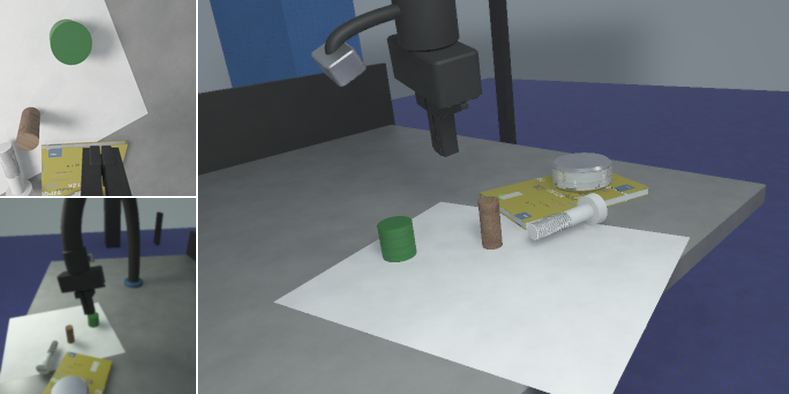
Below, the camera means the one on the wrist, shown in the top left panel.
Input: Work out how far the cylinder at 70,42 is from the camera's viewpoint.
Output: ~7 in.
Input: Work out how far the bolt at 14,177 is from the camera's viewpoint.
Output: ~9 in.
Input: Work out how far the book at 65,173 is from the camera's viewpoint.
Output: ~11 in.
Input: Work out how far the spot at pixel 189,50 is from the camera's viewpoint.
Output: ~10 in.
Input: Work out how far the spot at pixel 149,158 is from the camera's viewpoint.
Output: ~13 in.
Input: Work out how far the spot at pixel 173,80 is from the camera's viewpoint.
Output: ~11 in.
